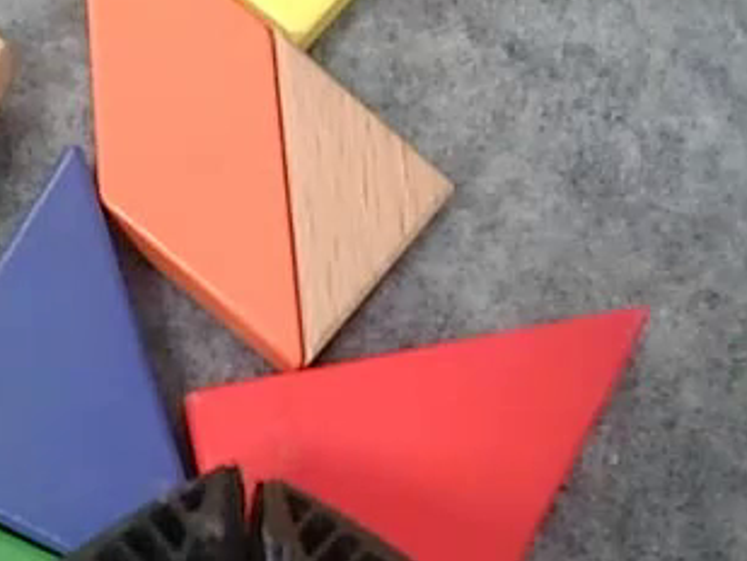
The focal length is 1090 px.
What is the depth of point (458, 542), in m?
0.146
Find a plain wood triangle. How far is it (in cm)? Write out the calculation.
Location: (351, 194)
Endpoints: (291, 195), (445, 181)
Size in pixels = √((445 − 291)² + (195 − 181)²) = 155 px
True size ≈ 2.3 cm
Depth = focal length × true size / size in pixels = 1090 × 2.3 / 155 = 16.2 cm
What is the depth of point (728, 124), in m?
0.176
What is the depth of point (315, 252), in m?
0.152
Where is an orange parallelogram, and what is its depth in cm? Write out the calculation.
Location: (197, 122)
Endpoints: (94, 136), (279, 118)
Size in pixels = √((279 − 94)² + (136 − 118)²) = 186 px
True size ≈ 2.6 cm
Depth = focal length × true size / size in pixels = 1090 × 2.6 / 186 = 15.2 cm
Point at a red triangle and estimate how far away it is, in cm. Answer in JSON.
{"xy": [424, 436], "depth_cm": 14.8}
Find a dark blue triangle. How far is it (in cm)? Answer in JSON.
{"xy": [51, 380], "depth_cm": 14.1}
